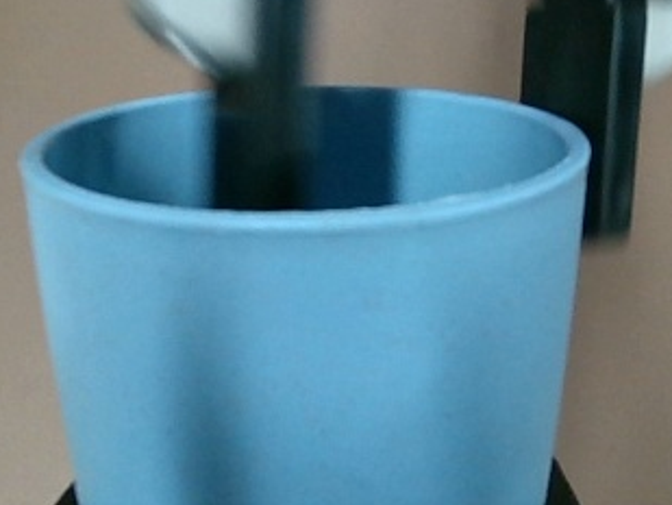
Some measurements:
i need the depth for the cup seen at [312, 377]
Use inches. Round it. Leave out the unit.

4

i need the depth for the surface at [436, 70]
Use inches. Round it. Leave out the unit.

23

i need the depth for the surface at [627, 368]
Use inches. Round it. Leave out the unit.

21

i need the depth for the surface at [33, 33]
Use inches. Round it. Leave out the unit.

23

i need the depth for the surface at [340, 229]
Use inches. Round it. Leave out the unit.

3

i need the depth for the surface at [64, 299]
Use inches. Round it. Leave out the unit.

4

